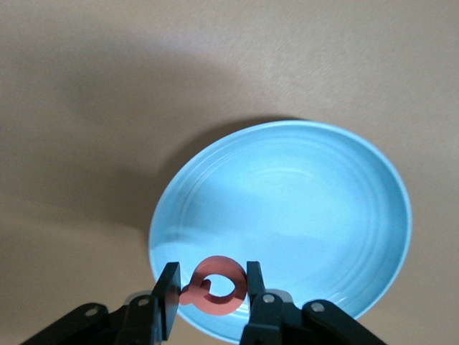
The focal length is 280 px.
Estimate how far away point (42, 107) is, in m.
0.186
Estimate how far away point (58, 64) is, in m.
0.178
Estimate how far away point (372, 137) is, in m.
0.208
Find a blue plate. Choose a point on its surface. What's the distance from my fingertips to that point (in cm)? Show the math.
Where the fingertips would meet: at (212, 274), depth ≈ 16.4 cm
Blue plate: at (298, 197), depth ≈ 21.7 cm
Forward = object depth − fingertip depth = 21.7 − 16.4 = 5.3 cm
Right of the fingertips ≈ 6.4 cm
Down from the fingertips ≈ -4.1 cm
Straight-line distance = √(forward² + right² + down²) = √(5.3² + 6.4² + (-4.1)²) = 9.3 cm
